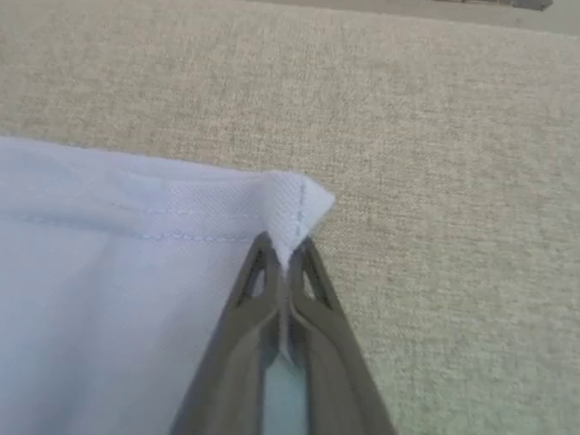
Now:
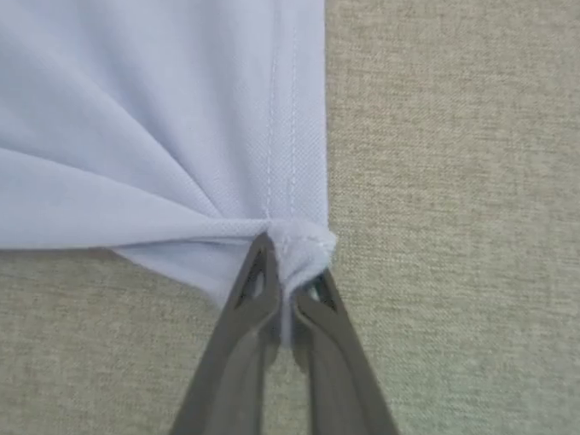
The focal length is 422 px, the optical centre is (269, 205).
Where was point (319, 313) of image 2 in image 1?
on the gripper
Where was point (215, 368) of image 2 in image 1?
on the gripper
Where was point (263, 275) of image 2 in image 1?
on the gripper
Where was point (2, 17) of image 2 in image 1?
out of view
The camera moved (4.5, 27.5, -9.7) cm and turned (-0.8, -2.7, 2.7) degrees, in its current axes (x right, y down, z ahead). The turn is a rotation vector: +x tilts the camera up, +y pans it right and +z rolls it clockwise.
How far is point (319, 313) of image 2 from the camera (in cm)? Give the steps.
In image 1: it moves with the camera, so can't triangulate
Depth ≈ 7.8 cm
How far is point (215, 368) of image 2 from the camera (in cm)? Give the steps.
In image 1: it moves with the camera, so can't triangulate
Depth ≈ 6.7 cm
